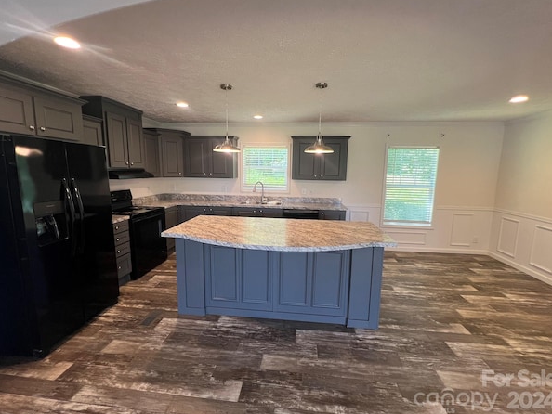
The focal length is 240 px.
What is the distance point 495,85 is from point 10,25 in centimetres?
377

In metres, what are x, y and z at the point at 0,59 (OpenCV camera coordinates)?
(-2.39, -1.28, 2.13)

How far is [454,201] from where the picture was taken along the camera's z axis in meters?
4.67

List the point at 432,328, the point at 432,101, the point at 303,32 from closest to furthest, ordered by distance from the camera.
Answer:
the point at 303,32
the point at 432,328
the point at 432,101

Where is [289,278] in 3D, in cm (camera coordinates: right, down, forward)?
(14, 75, 258)

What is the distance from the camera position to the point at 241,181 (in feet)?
17.1

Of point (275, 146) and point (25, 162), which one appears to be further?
point (275, 146)

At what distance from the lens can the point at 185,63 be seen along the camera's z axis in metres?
2.11

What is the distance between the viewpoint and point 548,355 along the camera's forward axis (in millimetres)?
2150

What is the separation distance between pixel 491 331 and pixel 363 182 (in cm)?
303

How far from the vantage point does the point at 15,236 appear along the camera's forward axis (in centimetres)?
193

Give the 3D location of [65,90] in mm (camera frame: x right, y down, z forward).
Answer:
(-2559, -1424, 2985)

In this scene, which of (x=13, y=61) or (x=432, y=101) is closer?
(x=13, y=61)

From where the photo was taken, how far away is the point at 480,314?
2.76 m

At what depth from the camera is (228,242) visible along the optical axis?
2.22 metres

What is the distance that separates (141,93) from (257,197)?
2759 millimetres

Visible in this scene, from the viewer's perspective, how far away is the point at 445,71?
216 cm

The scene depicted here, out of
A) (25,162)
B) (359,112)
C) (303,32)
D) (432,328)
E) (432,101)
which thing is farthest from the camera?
(359,112)

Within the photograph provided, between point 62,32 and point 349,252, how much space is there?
2.83m

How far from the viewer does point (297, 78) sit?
2393 millimetres

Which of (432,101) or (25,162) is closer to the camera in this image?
(25,162)

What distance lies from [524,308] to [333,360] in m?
2.58

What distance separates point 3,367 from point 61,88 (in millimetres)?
2857
